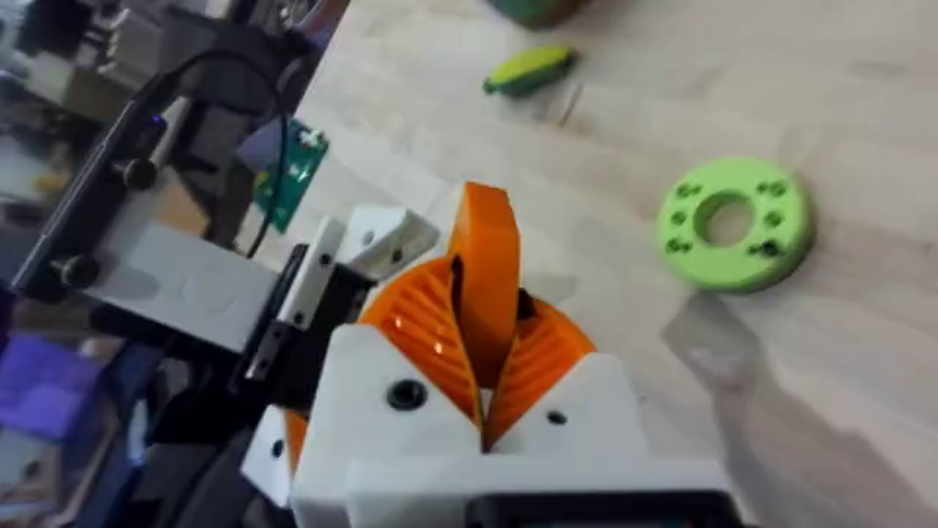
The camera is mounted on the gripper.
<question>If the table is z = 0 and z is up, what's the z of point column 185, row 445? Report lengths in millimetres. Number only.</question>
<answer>165</answer>
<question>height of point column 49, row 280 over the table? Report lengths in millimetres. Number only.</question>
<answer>293</answer>
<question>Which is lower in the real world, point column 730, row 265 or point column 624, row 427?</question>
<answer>point column 730, row 265</answer>
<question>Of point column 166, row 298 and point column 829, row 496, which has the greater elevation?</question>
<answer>point column 166, row 298</answer>
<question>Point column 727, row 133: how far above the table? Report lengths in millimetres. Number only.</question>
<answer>0</answer>
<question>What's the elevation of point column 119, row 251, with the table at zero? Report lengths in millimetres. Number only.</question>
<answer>269</answer>
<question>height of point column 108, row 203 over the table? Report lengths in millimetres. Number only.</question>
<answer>282</answer>
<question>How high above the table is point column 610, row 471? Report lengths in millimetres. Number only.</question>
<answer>256</answer>
